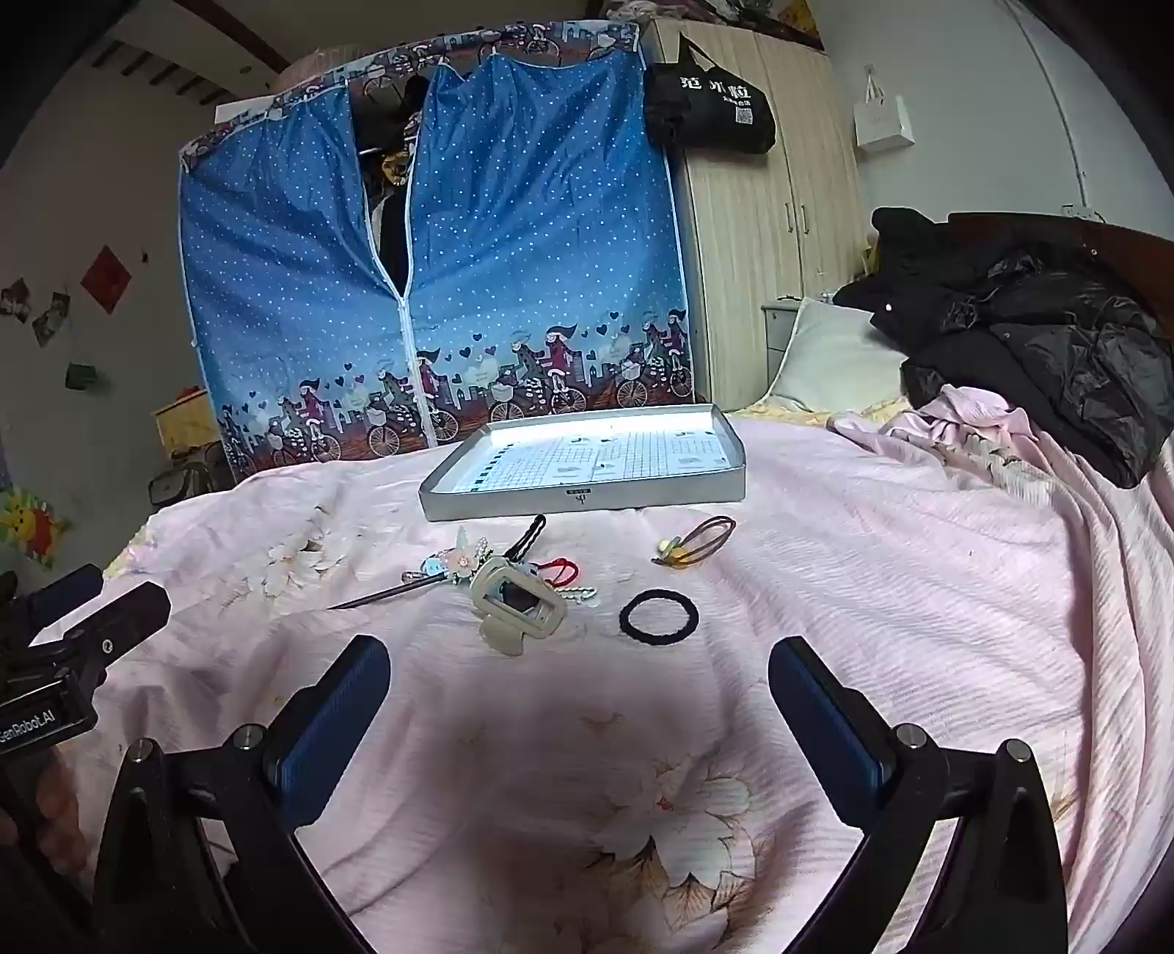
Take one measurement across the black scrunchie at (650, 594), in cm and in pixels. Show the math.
True span ≈ 5.5 cm
Opposite edges: (619, 617), (698, 617)
Apparent span = 698 − 619 = 79 px
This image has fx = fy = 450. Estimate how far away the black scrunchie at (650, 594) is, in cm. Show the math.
Distance from the camera = focal length × true span ÷ apparent span = 450 × 5.5 ÷ 79 = 31.3 cm
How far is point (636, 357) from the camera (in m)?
1.220
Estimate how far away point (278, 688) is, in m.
0.234
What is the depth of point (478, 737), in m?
0.220
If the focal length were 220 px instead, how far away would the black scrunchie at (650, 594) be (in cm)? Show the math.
Distance from the camera = focal length × true span ÷ apparent span = 220 × 5.5 ÷ 79 = 15.3 cm
